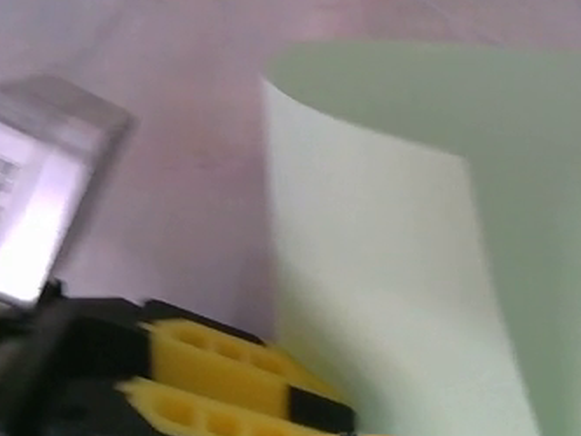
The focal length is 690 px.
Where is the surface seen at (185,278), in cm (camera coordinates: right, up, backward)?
(-3.7, -2.1, -24.7)

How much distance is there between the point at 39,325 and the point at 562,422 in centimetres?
13.3

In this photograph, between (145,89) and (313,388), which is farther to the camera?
(145,89)

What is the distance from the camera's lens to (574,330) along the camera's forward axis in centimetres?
15.7

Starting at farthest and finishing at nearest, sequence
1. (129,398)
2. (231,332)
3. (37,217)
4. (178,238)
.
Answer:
1. (178,238)
2. (231,332)
3. (129,398)
4. (37,217)

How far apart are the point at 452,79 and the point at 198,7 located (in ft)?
0.34

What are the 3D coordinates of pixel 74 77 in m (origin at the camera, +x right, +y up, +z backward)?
(-0.089, 0.058, -0.288)

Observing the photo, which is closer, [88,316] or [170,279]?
[88,316]

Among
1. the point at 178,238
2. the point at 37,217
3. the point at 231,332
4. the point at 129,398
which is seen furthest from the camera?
the point at 178,238

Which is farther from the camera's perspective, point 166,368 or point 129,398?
point 166,368

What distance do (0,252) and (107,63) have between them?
15.3cm

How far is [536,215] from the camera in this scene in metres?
0.16

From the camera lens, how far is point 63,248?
0.14 metres

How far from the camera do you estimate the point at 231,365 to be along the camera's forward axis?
0.19 metres

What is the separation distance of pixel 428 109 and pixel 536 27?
1.31 inches

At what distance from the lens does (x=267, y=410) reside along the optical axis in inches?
7.57

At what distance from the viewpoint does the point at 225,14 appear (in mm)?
229

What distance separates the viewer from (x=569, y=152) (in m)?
0.16

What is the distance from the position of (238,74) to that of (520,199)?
0.11 metres

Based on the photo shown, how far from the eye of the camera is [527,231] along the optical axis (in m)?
0.16

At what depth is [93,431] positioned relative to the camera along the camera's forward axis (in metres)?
0.14

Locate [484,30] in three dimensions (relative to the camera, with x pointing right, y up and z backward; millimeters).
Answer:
(49, 47, -169)

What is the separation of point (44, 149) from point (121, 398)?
0.194 ft
